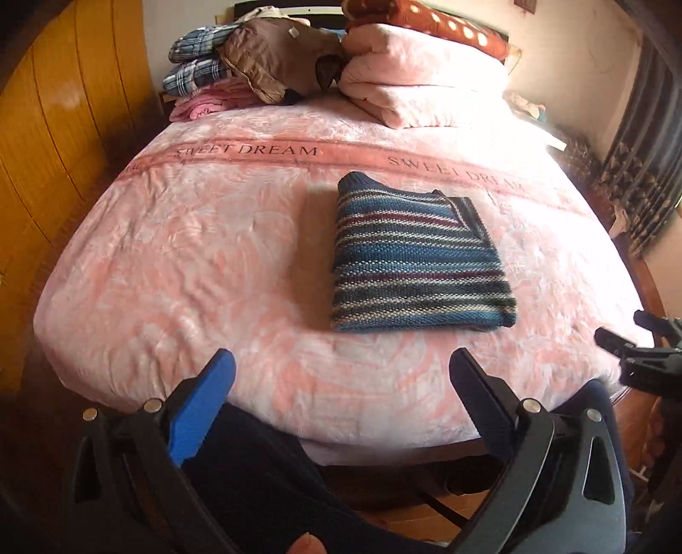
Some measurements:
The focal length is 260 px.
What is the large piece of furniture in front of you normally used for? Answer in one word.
Sleeping
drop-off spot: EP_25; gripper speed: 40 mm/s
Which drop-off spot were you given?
EP_25
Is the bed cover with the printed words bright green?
No, the bed cover is pink and white.
Can you tell me which is farther away, the spot at pixel (x=427, y=299) or the stacked clothes located at (x=204, y=81)? Reply in plain English.
Looks like the stacked clothes located at (x=204, y=81).
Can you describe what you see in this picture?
A folded striped knit item lies on a bed with a pink patterned cover, with folded fabrics and bedding piled at the far end and gripper jaws in the foreground.
